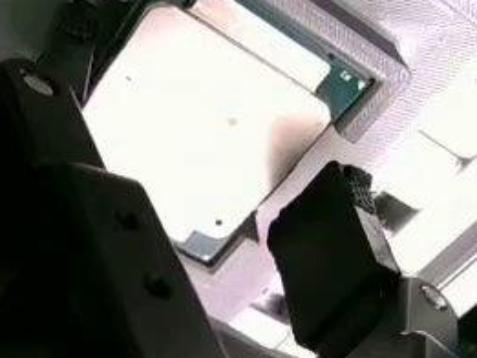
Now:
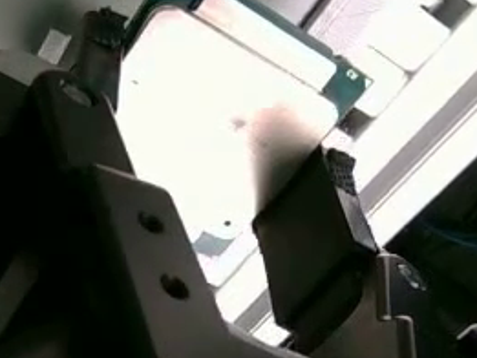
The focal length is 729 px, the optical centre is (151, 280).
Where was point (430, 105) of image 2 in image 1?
out of view
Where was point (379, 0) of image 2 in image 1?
[434, 81]
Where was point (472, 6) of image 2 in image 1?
out of view
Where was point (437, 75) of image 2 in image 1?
out of view
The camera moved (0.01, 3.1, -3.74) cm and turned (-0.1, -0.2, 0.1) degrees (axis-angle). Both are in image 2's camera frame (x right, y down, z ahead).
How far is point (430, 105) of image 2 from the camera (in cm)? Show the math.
Same point in image 1: out of view, so can't triangulate
Estimated depth: about 21.4 cm
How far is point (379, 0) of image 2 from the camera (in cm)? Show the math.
Same point in image 1: (434, 81)
Lens distortion: small
With the camera's turn undone = (434, 81) rotated by (0.1, 0.2, -0.1) degrees = (437, 79)
Disparity in y = 79 - 0 = 79 px
Pixels from centre = 79 - 280 = -201 px
Depth = (focal length * move down - pixels from centre * move ahead) / disparity = (729 * 3.1 - (-201) * (-3.74)) / 79 = (2259.9 - 751.74) / 79 = 1508.16 / 79 = 19.1 cm
